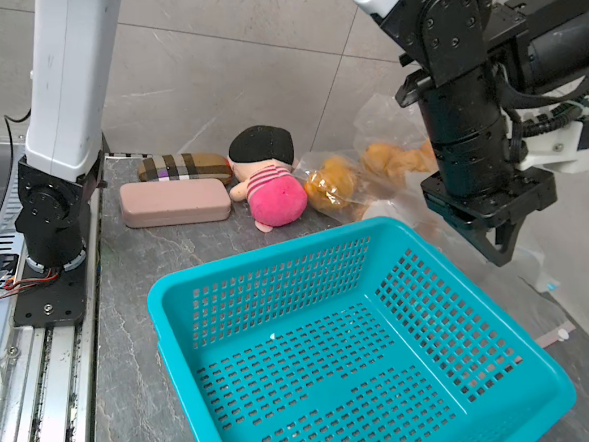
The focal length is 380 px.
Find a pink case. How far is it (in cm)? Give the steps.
Position in the image: (158, 203)
Endpoints: (122, 206), (228, 197)
Apparent span = √((228 − 122)² + (206 − 197)²) = 106 px
Real span ≈ 15.9 cm
Distance = focal length × real span / apparent span = 380 × 15.9 / 106 = 57.0 cm
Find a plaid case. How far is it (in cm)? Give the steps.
Position in the image: (192, 165)
Endpoints: (139, 166), (230, 169)
Apparent span = √((230 − 139)² + (169 − 166)²) = 91 px
Real span ≈ 14.8 cm
Distance = focal length × real span / apparent span = 380 × 14.8 / 91 = 61.8 cm
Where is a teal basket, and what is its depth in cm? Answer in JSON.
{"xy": [335, 344], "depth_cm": 47.3}
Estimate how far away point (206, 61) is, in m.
0.677
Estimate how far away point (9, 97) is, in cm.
63.7
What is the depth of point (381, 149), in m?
0.655
